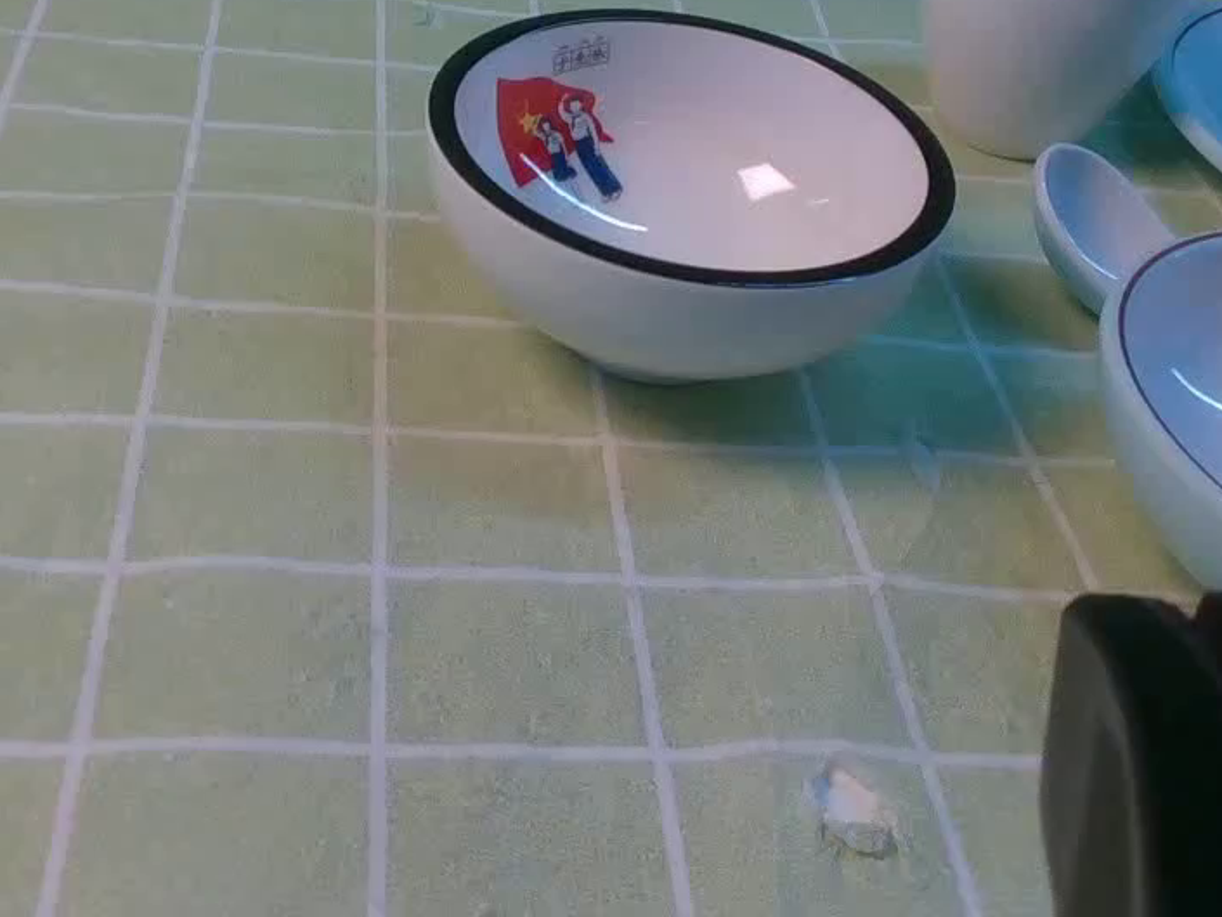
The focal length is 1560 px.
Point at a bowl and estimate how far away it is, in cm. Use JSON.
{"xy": [690, 182], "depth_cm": 38.6}
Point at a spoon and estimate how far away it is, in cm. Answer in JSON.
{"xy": [1099, 226], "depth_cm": 40.3}
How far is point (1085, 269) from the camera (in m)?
0.386
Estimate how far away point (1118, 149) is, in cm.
47.2
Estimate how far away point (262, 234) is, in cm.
37.7
